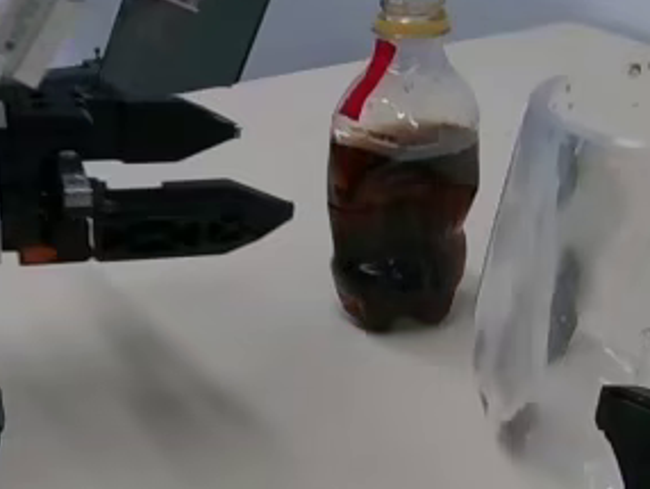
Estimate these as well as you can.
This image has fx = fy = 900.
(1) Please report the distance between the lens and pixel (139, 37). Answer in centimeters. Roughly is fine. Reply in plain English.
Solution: Approximately 99 cm.
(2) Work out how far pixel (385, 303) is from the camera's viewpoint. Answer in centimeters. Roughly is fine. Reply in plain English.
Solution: About 41 cm.
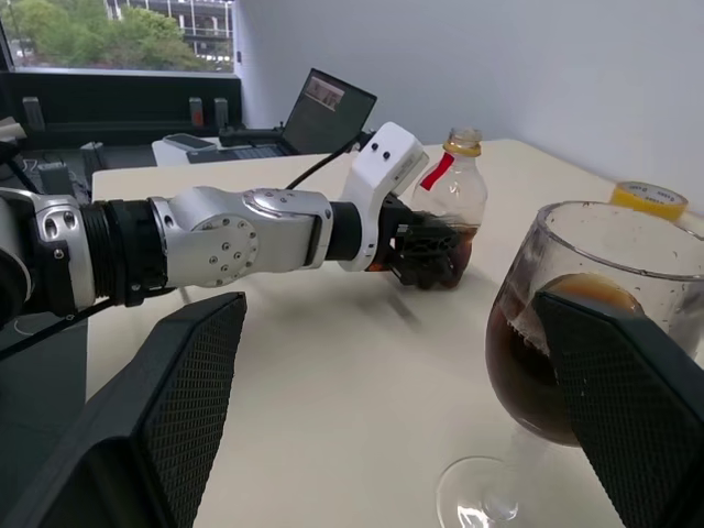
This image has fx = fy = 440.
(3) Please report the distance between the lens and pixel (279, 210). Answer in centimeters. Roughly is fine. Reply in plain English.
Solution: Approximately 30 cm.
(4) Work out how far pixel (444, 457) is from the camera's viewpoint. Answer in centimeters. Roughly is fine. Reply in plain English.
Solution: About 26 cm.
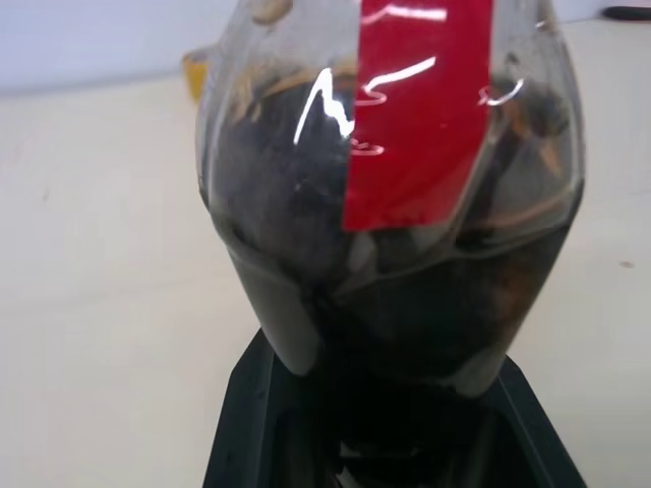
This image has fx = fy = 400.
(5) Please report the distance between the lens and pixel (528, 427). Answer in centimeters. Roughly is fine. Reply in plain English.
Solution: Approximately 6 cm.
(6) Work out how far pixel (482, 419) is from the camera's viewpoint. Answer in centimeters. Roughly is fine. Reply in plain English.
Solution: About 6 cm.
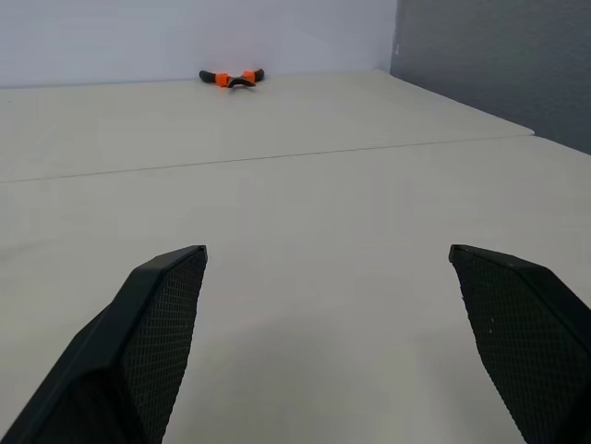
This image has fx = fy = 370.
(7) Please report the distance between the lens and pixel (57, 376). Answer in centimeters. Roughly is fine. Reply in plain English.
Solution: Approximately 6 cm.
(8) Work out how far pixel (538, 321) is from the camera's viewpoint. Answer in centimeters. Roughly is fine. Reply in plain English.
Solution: About 7 cm.
